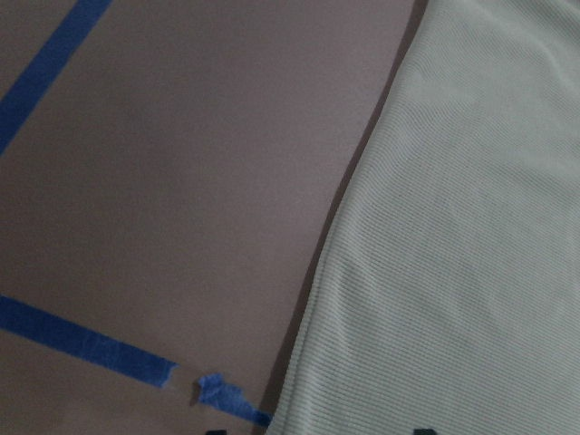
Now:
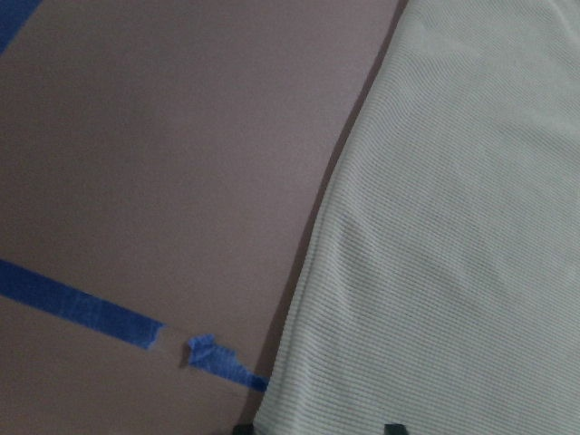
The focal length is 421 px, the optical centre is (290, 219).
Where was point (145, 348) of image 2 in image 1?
[159, 387]
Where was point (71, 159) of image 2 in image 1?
[93, 210]
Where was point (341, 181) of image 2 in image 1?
[342, 225]
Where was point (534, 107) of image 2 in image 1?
[526, 149]
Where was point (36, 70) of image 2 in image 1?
[62, 127]
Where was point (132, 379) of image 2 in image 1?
[146, 416]
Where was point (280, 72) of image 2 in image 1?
[286, 123]
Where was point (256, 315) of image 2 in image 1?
[261, 354]
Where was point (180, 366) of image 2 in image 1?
[191, 404]
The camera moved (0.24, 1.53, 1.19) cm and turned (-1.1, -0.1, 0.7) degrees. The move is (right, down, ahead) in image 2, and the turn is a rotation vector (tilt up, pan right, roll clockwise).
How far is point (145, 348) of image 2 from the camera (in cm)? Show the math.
Same point in image 1: (159, 387)
Lens distortion: small
Without the rotation = (159, 387) rotated by (1.1, 0.1, -0.7) degrees = (163, 379)
Parallax in y = 379 - 348 = 31 px
Pixels from centre = 379 - 219 = 160 px
Depth = (focal length · move down - pixels from centre · move ahead) / parallax = (421 · 1.53 - 160 · 1.19) / 31 = (644.13 - 190.4) / 31 = 453.73 / 31 = 14.6 cm
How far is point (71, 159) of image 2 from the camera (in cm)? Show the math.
Same point in image 1: (93, 210)
Lens distortion: small
Without the rotation = (93, 210) rotated by (1.1, 0.1, -0.7) degrees = (94, 204)
Parallax in y = 204 - 159 = 45 px
Pixels from centre = 204 - 219 = -15 px
Depth = (focal length · move down - pixels from centre · move ahead) / parallax = (421 · 1.53 - (-15) · 1.19) / 45 = (644.13 - (-17.85)) / 45 = 661.98 / 45 = 14.7 cm
